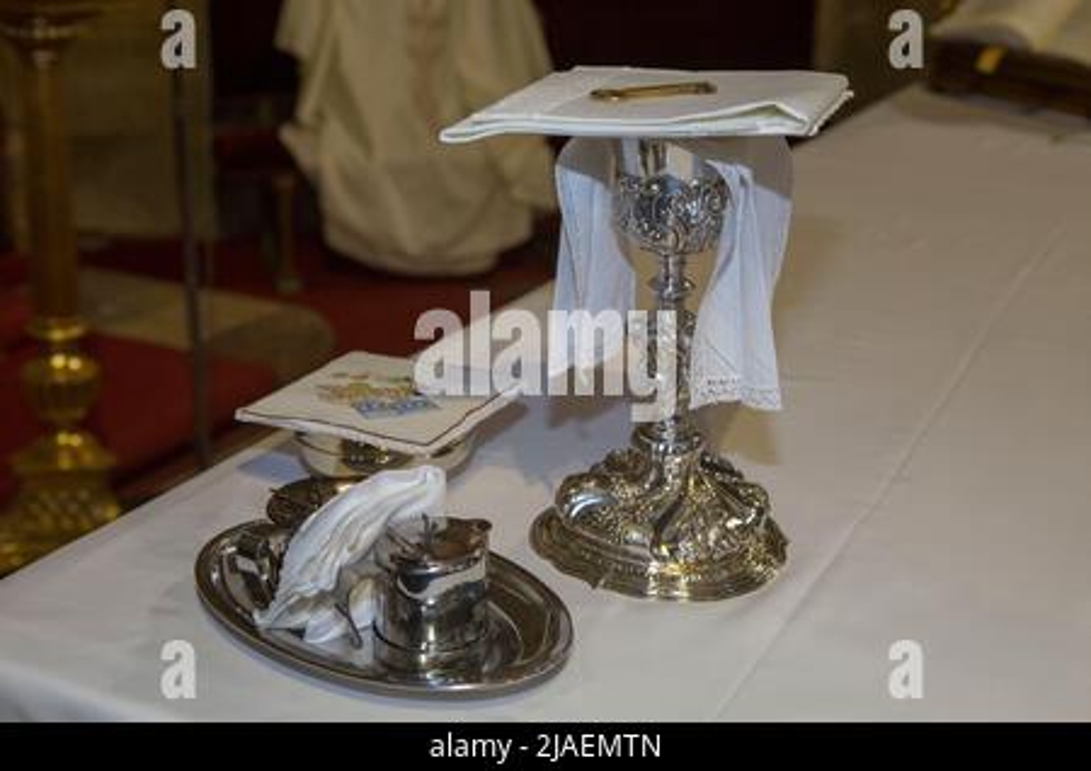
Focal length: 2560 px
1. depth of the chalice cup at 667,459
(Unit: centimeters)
147.1
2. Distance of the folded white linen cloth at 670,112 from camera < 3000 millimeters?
Yes.
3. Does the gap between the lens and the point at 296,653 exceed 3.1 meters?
No.
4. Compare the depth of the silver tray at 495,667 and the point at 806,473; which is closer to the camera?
silver tray at 495,667
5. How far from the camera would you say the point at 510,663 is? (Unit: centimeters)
133.7
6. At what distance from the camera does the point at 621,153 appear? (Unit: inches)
56.5
